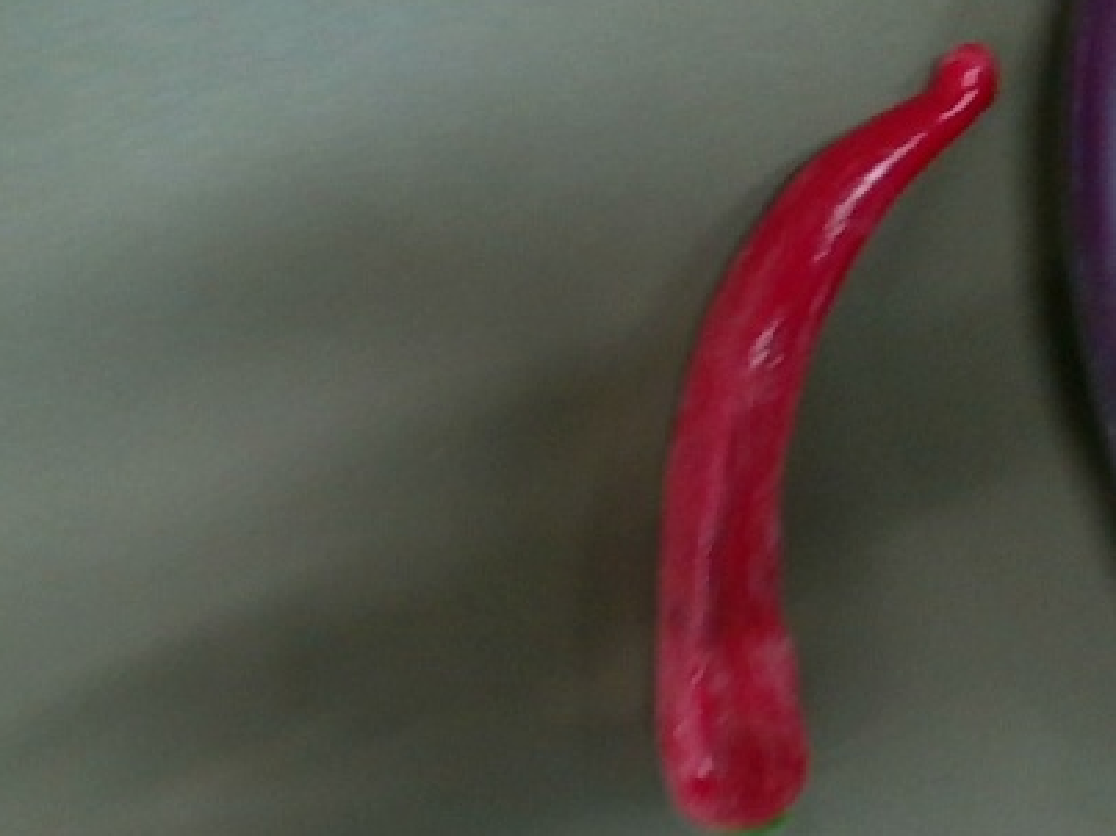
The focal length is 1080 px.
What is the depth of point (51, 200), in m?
0.191
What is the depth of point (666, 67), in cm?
19.3
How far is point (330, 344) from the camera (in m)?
0.206
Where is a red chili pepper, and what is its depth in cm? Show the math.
Location: (726, 674)
Edge pixels: (681, 811), (872, 120)
Span in pixels = sqrt((872 - 681)^2 + (811 - 120)^2) = 717 px
True span: about 14.6 cm
Distance from the camera = focal length * true span / span in pixels = 1080 * 14.6 / 717 = 22.0 cm
